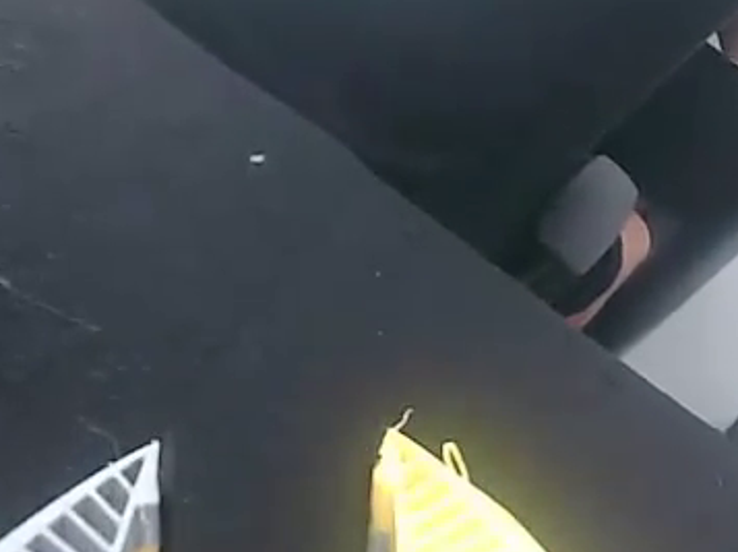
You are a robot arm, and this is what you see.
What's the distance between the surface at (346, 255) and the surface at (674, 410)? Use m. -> around 0.176 m
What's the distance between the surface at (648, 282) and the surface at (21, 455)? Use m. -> around 1.672 m
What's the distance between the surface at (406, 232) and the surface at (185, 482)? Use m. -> around 0.197 m
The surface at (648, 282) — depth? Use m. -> around 1.798 m
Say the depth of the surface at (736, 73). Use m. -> around 1.587 m
